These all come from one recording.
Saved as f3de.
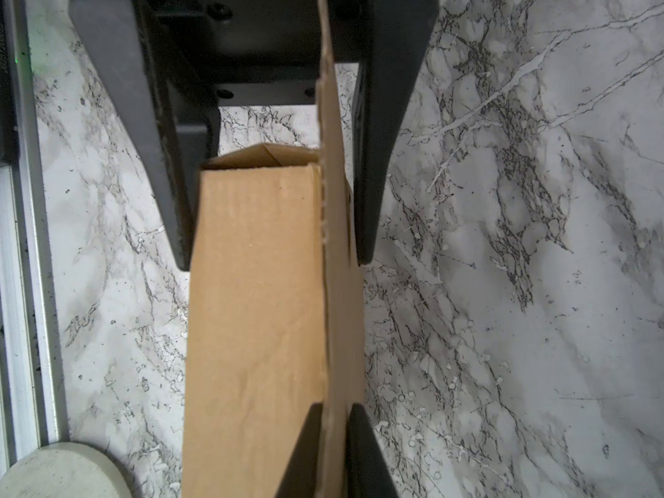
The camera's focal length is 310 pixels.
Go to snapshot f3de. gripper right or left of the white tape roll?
Right.

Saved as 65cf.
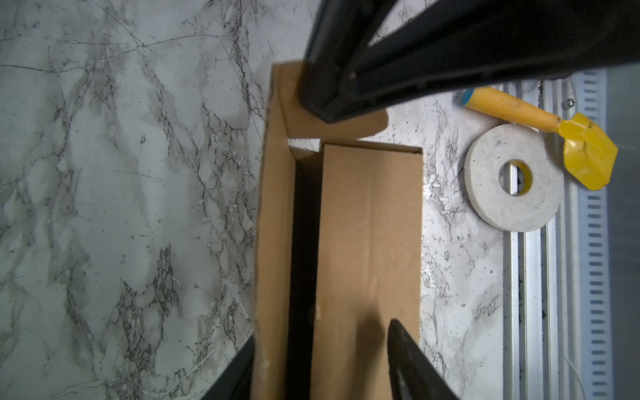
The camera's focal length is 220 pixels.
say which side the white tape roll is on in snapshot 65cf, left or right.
Right.

